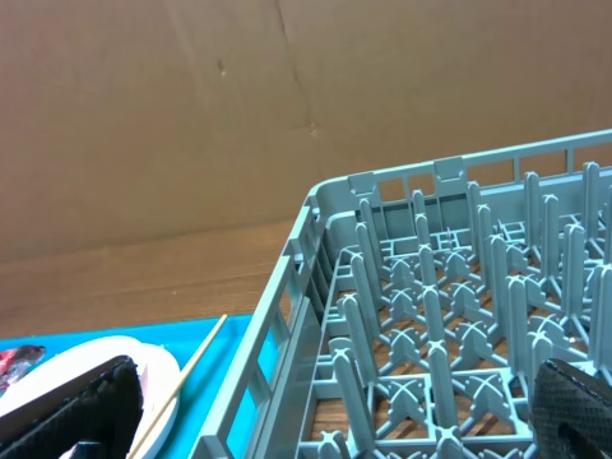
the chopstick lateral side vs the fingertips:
left
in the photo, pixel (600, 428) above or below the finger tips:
below
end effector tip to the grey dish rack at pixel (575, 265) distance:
27 cm
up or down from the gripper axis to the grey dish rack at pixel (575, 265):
down
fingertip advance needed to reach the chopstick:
23 cm
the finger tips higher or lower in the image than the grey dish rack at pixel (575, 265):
lower
